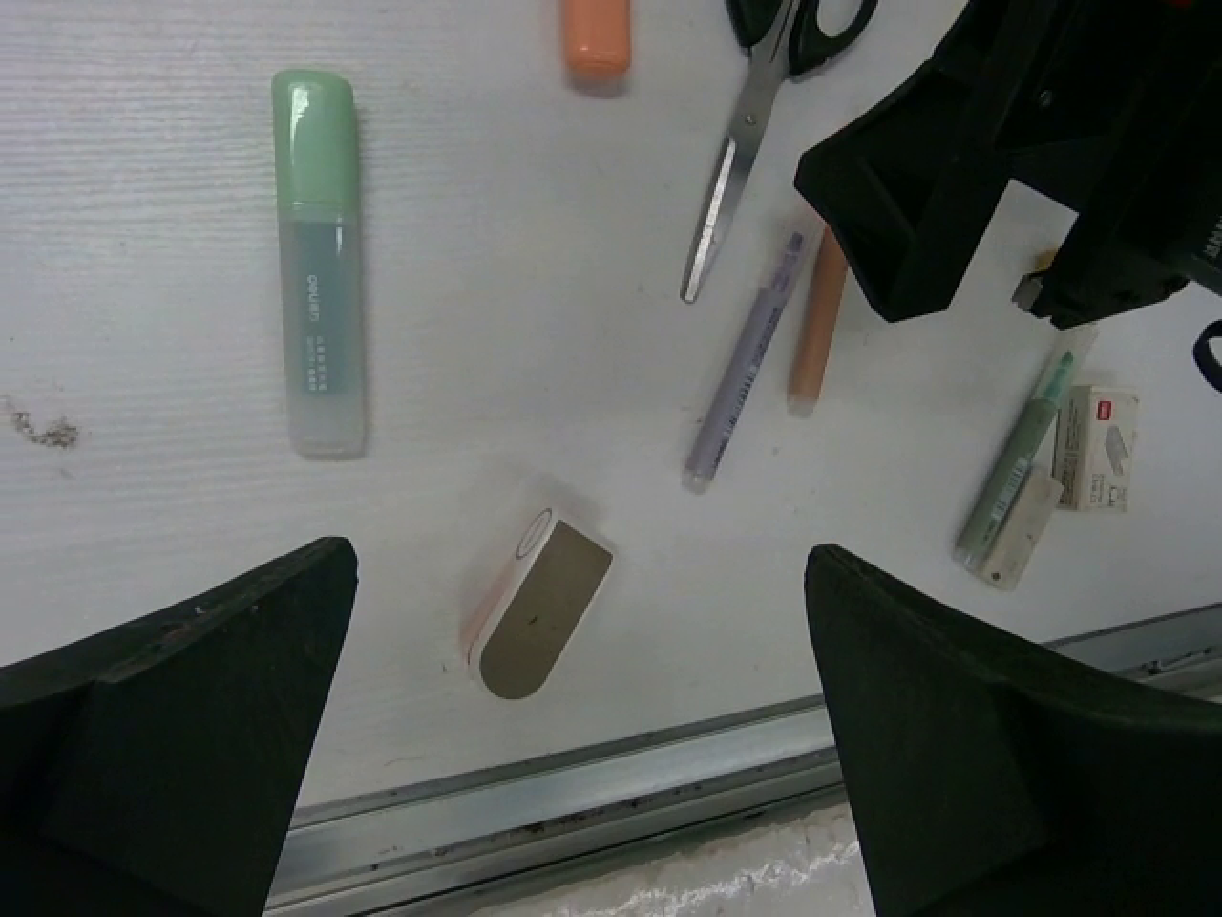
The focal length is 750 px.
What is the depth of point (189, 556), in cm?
24.2
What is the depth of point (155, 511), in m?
0.24
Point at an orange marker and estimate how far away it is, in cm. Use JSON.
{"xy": [600, 48], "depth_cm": 24.7}
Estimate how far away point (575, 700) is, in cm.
28.5
